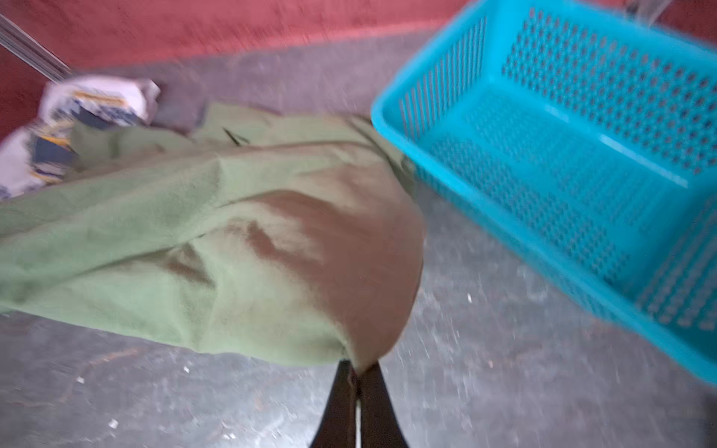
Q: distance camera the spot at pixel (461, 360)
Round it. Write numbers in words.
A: twenty-eight centimetres
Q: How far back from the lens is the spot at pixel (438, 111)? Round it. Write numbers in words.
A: thirty-six centimetres
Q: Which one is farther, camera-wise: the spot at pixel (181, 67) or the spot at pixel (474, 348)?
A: the spot at pixel (181, 67)
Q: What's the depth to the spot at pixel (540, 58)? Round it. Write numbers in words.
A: thirty-four centimetres
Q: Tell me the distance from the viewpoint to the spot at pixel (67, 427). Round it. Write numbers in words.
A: thirty-one centimetres
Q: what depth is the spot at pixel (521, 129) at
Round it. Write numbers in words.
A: thirty-six centimetres
